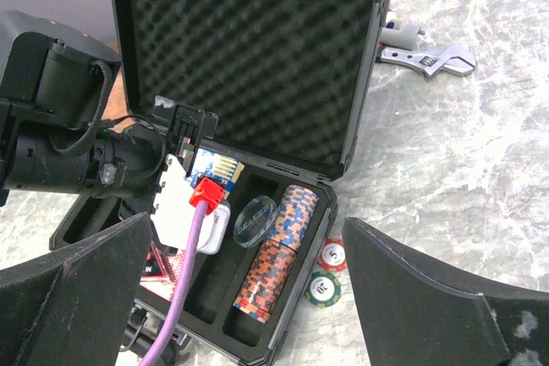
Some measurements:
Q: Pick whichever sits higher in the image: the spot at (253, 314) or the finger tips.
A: the finger tips
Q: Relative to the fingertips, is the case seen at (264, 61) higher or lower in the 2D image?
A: higher
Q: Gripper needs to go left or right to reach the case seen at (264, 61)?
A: right
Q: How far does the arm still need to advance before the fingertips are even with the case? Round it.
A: 0.27 meters
